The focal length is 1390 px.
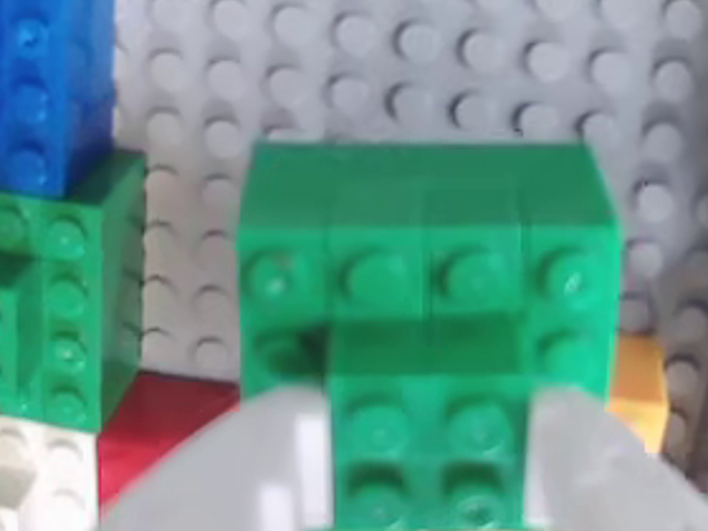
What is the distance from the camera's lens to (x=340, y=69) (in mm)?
167

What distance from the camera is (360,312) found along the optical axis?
0.373 ft

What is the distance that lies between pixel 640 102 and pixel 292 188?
59mm

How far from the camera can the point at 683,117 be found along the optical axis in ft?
0.53

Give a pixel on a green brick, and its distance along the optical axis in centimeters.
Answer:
[431, 335], 11.2 centimeters

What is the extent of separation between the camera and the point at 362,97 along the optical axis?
166 mm

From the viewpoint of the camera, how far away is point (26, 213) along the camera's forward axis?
6.31 inches

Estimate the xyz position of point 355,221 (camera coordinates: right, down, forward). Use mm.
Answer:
(0, -4, 112)

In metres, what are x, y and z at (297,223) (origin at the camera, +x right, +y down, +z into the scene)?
(-0.005, -0.003, 0.113)

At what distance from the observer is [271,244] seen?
11.2 cm

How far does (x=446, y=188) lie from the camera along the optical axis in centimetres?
11.9

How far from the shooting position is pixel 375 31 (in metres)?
0.16
